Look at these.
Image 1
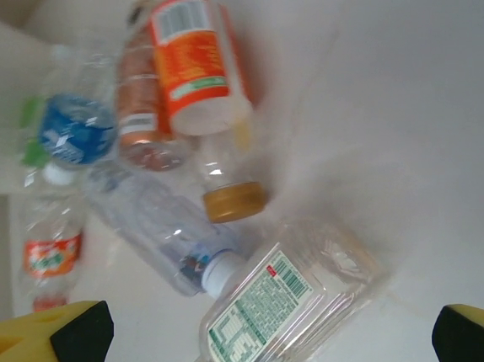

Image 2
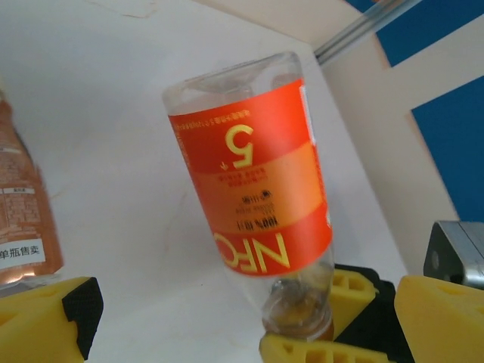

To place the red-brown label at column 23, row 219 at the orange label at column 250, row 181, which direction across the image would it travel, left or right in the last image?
right

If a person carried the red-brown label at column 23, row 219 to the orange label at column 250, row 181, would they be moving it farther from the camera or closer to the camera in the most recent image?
closer

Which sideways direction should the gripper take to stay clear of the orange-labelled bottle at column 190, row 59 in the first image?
right

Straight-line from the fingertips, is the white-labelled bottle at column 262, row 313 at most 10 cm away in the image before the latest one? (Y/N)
Y

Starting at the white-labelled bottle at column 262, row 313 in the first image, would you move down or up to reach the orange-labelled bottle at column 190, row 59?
up

